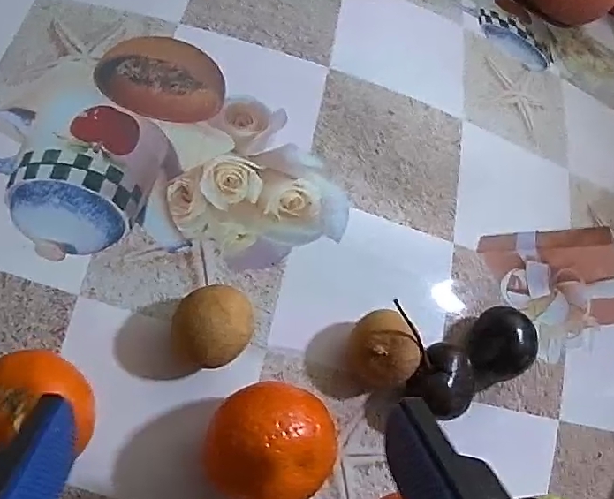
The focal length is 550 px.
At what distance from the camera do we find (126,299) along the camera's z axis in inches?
6.81

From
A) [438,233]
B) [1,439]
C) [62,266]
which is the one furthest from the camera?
[438,233]

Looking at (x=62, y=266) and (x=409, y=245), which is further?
(x=409, y=245)

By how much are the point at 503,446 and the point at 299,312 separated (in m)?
0.10

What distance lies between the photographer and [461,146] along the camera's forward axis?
0.23m

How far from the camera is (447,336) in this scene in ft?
0.67

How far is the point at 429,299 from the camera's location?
8.11 inches

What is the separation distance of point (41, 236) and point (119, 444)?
2.98 inches

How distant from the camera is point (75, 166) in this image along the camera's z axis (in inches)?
7.10

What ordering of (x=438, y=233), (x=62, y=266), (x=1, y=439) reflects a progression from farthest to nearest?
(x=438, y=233)
(x=62, y=266)
(x=1, y=439)

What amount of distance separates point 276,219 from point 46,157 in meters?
0.09

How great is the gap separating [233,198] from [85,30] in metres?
0.10

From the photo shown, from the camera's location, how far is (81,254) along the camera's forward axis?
0.567 ft

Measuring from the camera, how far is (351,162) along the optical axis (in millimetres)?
215

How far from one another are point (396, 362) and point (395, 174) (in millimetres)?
82

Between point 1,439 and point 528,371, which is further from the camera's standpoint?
point 528,371

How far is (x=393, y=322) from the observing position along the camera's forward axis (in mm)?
176

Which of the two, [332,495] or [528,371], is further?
[528,371]

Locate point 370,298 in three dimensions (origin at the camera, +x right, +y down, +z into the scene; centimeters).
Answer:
(2.4, 1.8, 19.9)

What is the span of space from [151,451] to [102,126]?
11.8 cm

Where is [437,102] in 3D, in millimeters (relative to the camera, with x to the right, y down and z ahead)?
(61, -67, 237)

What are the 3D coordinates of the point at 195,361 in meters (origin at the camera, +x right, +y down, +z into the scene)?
(-0.034, 0.034, 0.161)

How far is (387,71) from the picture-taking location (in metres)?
0.23
